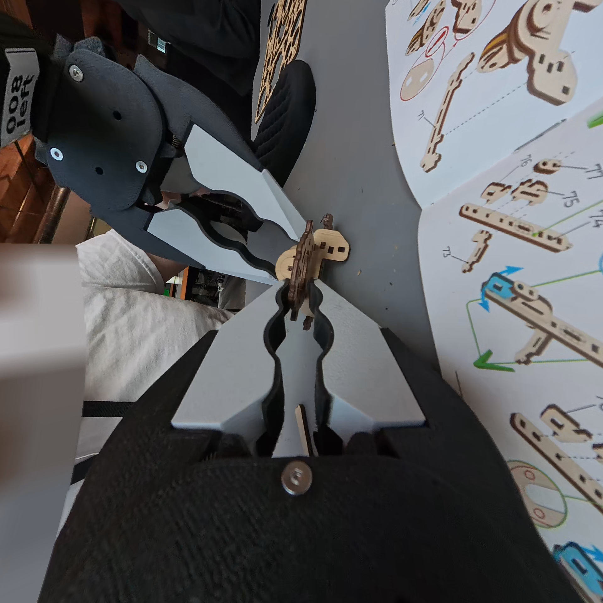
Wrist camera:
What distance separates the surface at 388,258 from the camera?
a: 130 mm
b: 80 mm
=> a
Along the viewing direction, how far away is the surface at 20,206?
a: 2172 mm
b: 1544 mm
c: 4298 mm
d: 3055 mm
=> c
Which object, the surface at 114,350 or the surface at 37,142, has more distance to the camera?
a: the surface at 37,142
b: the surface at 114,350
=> b
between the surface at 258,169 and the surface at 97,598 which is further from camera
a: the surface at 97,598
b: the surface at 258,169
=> b
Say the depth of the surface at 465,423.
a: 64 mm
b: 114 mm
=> a
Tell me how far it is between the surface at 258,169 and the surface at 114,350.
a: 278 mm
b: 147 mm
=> a
